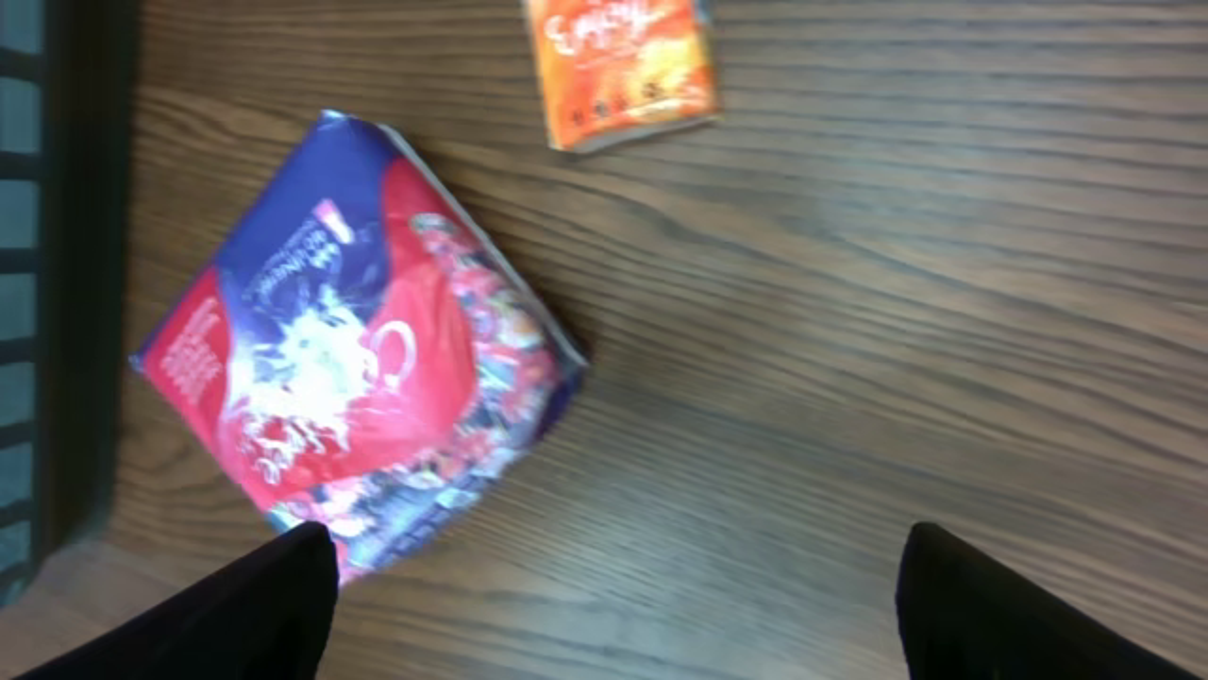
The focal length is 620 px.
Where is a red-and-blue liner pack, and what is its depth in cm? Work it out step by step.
Pixel: (363, 361)
Edge pixels: (241, 223), (482, 492)
Apparent size = √((482 − 241)² + (492 − 223)²) = 361 px
Physical size ≈ 12.1 cm
Distance = focal length × physical size / apparent size = 620 × 12.1 / 361 = 20.8 cm
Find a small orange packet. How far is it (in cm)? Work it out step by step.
Pixel: (623, 48)
Edge pixels: (541, 78), (709, 57)
Apparent size = √((709 − 541)² + (78 − 57)²) = 169 px
Physical size ≈ 5.4 cm
Distance = focal length × physical size / apparent size = 620 × 5.4 / 169 = 19.8 cm
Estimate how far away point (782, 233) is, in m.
0.213
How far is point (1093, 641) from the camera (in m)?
0.061
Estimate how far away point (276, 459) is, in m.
0.208
